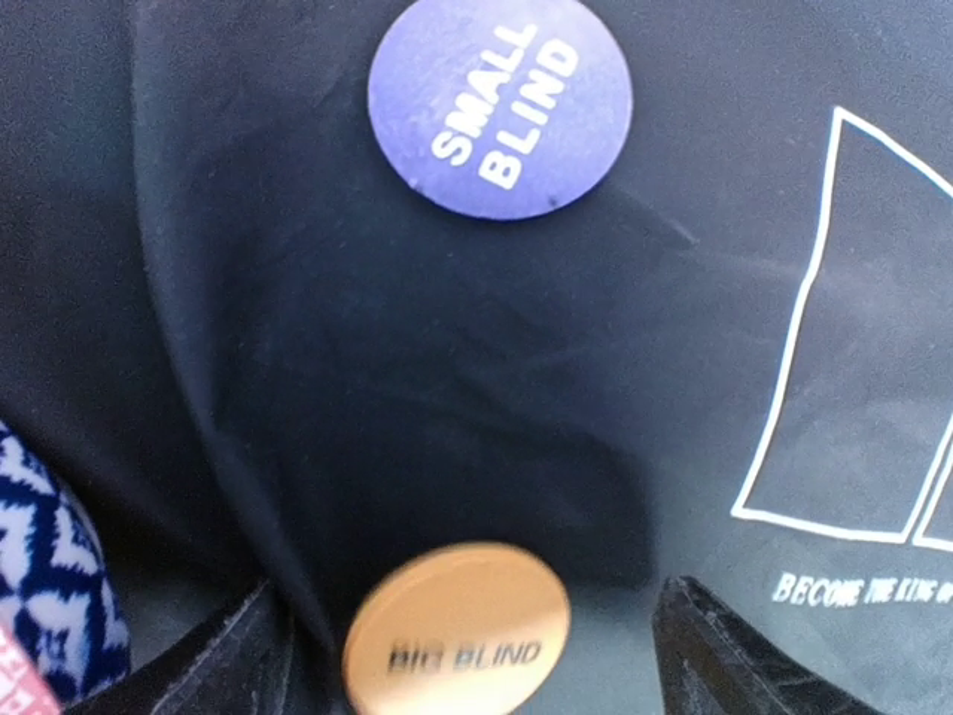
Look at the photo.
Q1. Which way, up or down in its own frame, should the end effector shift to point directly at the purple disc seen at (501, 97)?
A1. For pointing at the purple disc seen at (501, 97), the required vertical shift in the gripper frame is up.

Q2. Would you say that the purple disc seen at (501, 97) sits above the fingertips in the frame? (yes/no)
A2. Yes.

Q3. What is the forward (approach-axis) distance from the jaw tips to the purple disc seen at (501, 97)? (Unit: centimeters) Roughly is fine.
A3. Depth-wise, along the approach, the purple disc seen at (501, 97) lies in front of the fingers by 3 cm.

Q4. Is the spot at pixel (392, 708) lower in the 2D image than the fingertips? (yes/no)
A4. Yes.

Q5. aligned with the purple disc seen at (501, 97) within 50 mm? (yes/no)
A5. No

